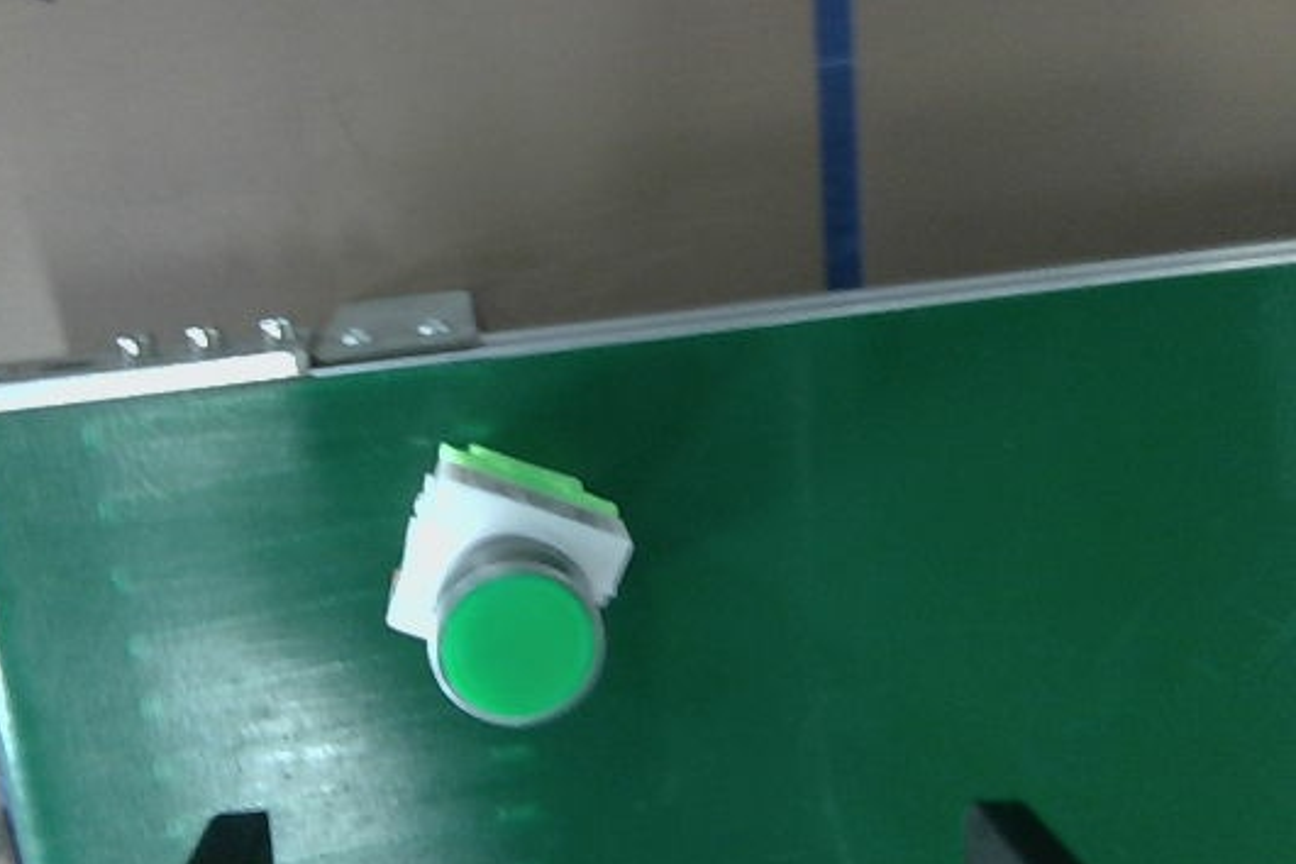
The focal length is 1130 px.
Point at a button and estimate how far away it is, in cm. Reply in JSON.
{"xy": [511, 604], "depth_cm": 20.5}
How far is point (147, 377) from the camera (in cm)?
22.2
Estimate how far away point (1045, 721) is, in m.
0.259
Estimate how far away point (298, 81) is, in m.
0.277
